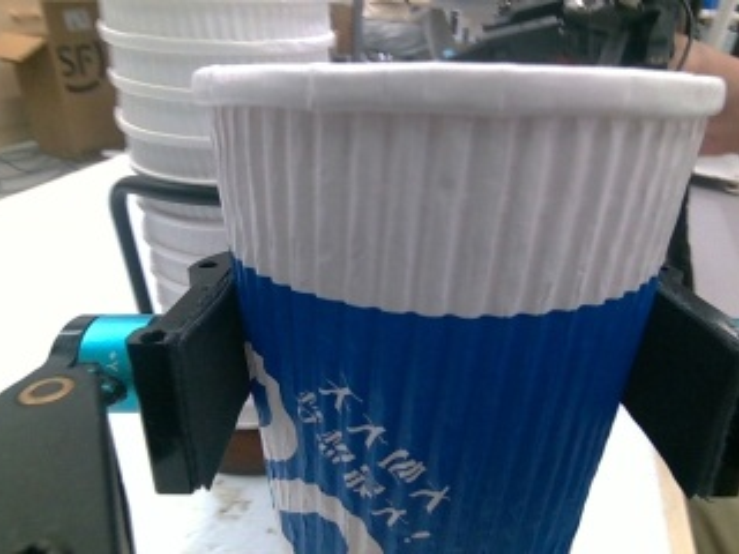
From the camera's viewpoint, the farther of the surface at (x=47, y=84) and the surface at (x=571, y=372) is the surface at (x=47, y=84).
The camera is separated from the surface at (x=310, y=81) by 54 mm.
Measured in 3D, the distance from the surface at (x=571, y=372) to the surface at (x=707, y=361) is 24 mm.
